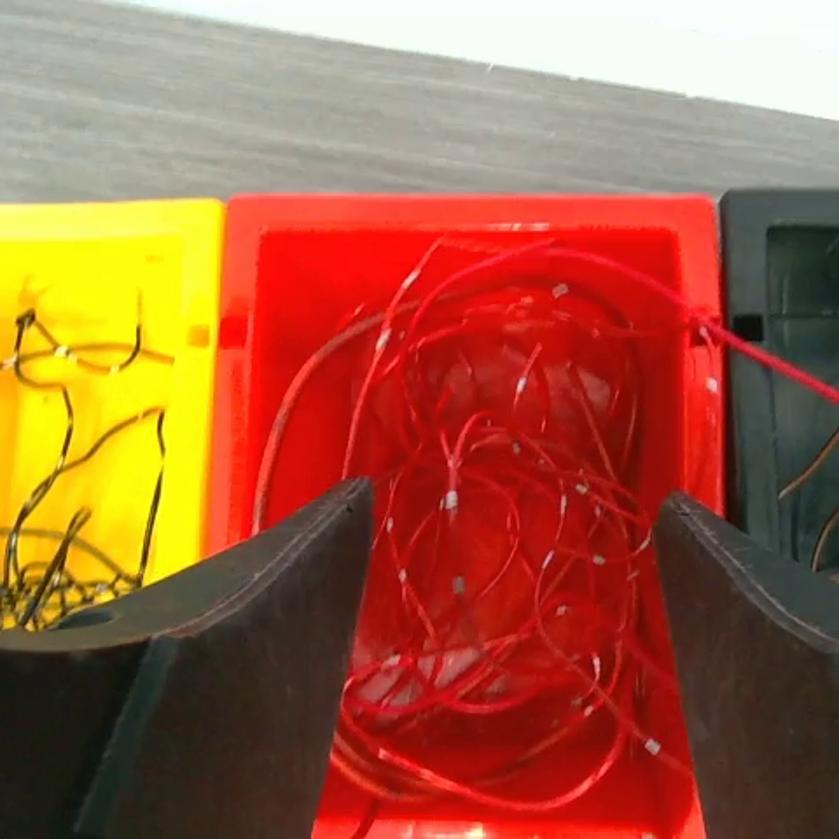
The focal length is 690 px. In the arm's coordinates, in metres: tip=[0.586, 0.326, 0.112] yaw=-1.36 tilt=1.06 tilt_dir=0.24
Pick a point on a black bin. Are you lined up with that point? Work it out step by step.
Black bin: at (829, 270)
Spot straight below the gripper: (528, 518)
Gap right in the picture ≈ 0.086 m
Gap up in the picture ≈ 0.066 m
Picture right, in the arm's axes = (cos(yaw), sin(yaw)) = (cos(-1.36), sin(-1.36)) = (0.209, -0.978)
Picture up, in the arm's axes = (-sin(yaw), cos(yaw)) = (0.978, 0.209)
Move = gap right × picture right + gap up × picture up = 0.086 × (0.209, -0.978) + 0.066 × (0.978, 0.209) = (0.083, -0.070) m
New position = tip + move = (0.586, 0.326) + (0.083, -0.070) = (0.669, 0.256) m
Distance to move = √(0.083² + (-0.070)²) = 0.109 m
Lined up (within 0.02 m)? 0.109 ≥ 0.02, so no
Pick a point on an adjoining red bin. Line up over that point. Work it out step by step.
Adjoining red bin: at (308, 257)
Spot straight below the gripper: (528, 518)
Gap right in the picture ≈ -0.052 m
Gap up in the picture ≈ 0.061 m
Picture right, in the arm's axes = (cos(yaw), sin(yaw)) = (cos(-1.36), sin(-1.36)) = (0.209, -0.978)
Picture up, in the arm's axes = (-sin(yaw), cos(yaw)) = (0.978, 0.209)
Move = gap right × picture right + gap up × picture up = -0.052 × (0.209, -0.978) + 0.061 × (0.978, 0.209) = (0.049, 0.064) m
New position = tip + move = (0.586, 0.326) + (0.049, 0.064) = (0.635, 0.390) m
Distance to move = √(0.049² + 0.064²) = 0.081 m
Lined up to begin with (within 0.02 m)? 0.081 ≥ 0.02, so no
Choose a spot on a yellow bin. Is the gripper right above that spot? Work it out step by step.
Yellow bin: at (88, 298)
Spot straight below the gripper: (528, 518)
Gap right in the picture ≈ -0.136 m
Gap up in the picture ≈ 0.066 m
Picture right, in the arm's axes = (cos(yaw), sin(yaw)) = (cos(-1.36), sin(-1.36)) = (0.209, -0.978)
Picture up, in the arm's axes = (-sin(yaw), cos(yaw)) = (0.978, 0.209)
Move = gap right × picture right + gap up × picture up = -0.136 × (0.209, -0.978) + 0.066 × (0.978, 0.209) = (0.036, 0.147) m
New position = tip + move = (0.586, 0.326) + (0.036, 0.147) = (0.622, 0.473) m
Distance to move = √(0.036² + 0.147²) = 0.151 m
Lined up (within 0.02 m)? 0.151 ≥ 0.02, so no
